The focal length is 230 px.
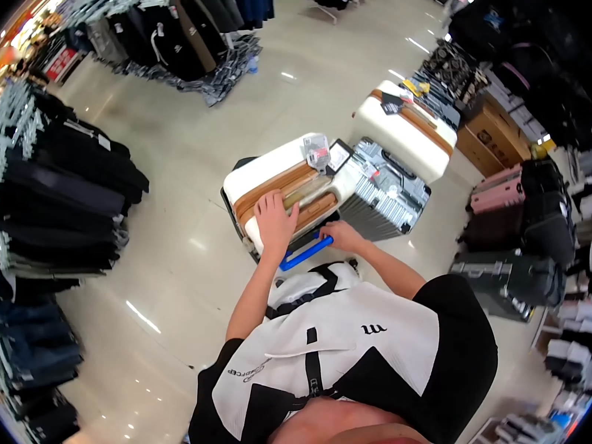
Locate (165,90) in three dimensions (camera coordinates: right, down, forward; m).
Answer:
(-1.320, -1.355, 1.760)

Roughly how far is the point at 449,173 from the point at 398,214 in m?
1.548

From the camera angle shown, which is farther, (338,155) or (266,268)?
(338,155)

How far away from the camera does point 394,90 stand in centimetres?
90.5

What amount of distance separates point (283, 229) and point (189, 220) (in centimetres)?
135.3

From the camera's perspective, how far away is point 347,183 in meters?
0.660

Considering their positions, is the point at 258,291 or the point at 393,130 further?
the point at 393,130

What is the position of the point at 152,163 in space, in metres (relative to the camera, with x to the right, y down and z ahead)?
(-1.265, -0.532, 1.685)

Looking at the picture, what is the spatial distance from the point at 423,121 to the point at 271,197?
866mm

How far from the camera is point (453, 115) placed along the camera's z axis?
3.534ft

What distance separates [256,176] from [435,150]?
2.744 feet

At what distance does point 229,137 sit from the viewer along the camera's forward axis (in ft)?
5.882

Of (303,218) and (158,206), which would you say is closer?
(303,218)

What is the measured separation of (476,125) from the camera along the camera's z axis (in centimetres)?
144.4

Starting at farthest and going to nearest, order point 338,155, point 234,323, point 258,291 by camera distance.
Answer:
1. point 338,155
2. point 258,291
3. point 234,323

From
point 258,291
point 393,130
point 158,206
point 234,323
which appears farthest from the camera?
point 158,206

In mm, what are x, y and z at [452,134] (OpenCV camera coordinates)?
(805, -453, 904)

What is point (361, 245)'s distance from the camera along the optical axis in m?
0.594

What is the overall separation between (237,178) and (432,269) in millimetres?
1833

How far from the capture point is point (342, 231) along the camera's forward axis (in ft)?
2.170

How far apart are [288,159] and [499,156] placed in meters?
2.371

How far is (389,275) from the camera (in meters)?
0.463

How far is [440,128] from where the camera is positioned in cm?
88.7
